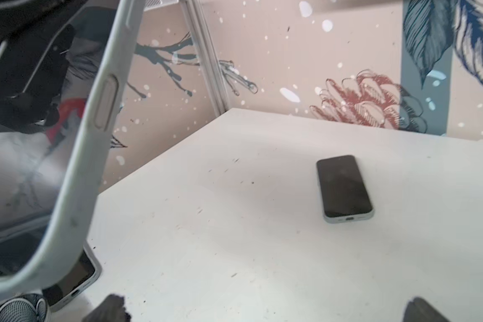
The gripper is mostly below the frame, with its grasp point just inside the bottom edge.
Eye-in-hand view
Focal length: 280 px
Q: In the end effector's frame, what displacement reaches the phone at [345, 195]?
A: 0.127 metres right; 0.172 metres down; 0.304 metres forward.
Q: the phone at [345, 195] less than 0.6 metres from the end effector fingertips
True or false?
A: True.
